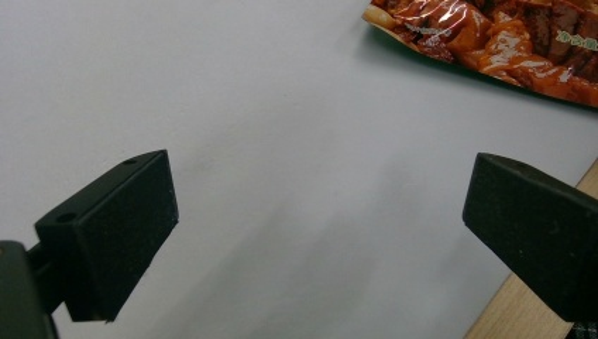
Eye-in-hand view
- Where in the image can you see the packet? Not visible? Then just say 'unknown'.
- (494, 43)
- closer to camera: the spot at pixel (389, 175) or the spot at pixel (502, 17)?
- Going with the spot at pixel (389, 175).
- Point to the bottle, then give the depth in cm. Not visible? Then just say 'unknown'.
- unknown
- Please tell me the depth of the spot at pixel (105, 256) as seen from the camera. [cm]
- It's about 6.4 centimetres away.
